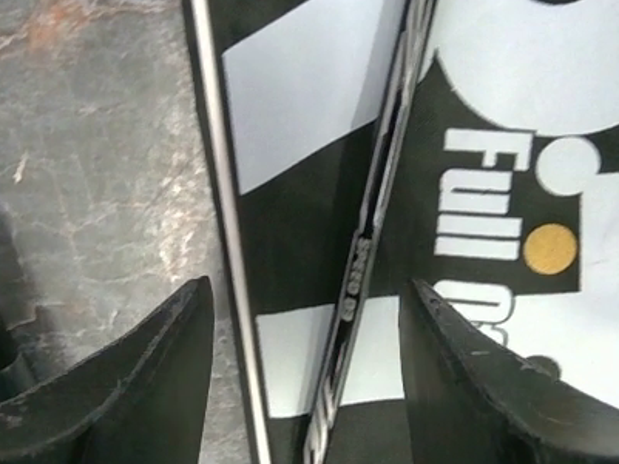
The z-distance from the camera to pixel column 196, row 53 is 15.0 centimeters.
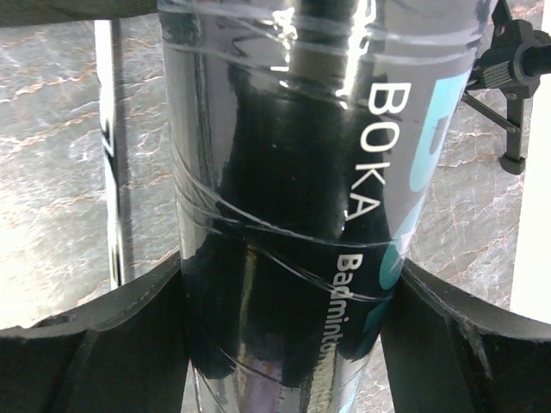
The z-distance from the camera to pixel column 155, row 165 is 21.2 centimeters.
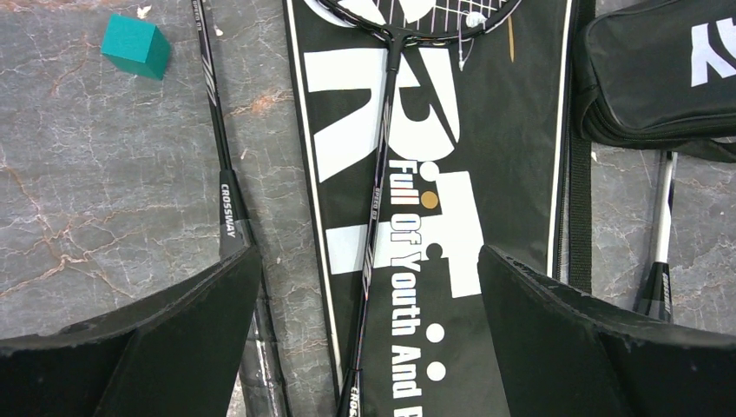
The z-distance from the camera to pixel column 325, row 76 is 24.2 centimeters.
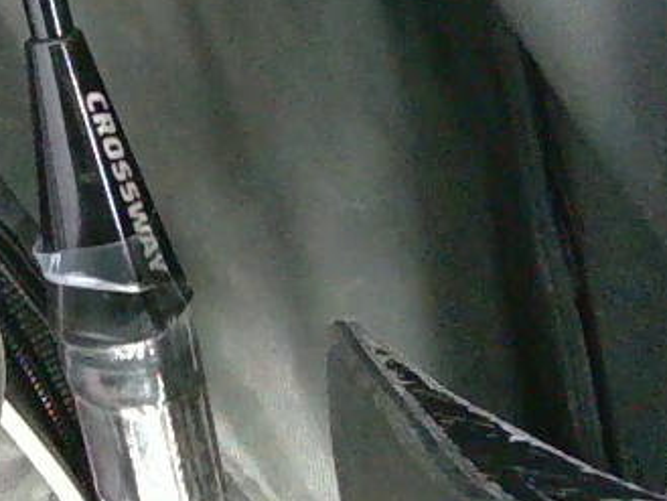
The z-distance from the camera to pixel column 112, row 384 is 12.7 centimeters.
